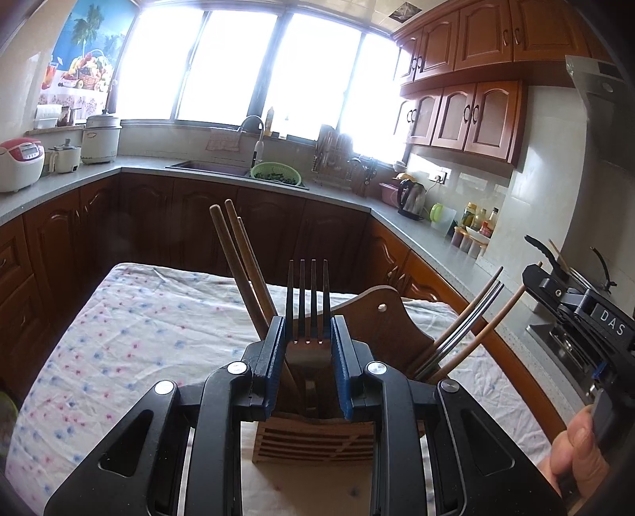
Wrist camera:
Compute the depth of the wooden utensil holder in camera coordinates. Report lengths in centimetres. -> 14
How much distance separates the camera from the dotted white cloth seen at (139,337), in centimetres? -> 26
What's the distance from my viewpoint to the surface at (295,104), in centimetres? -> 162
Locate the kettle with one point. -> (412,198)
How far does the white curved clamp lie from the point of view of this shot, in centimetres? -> not in frame
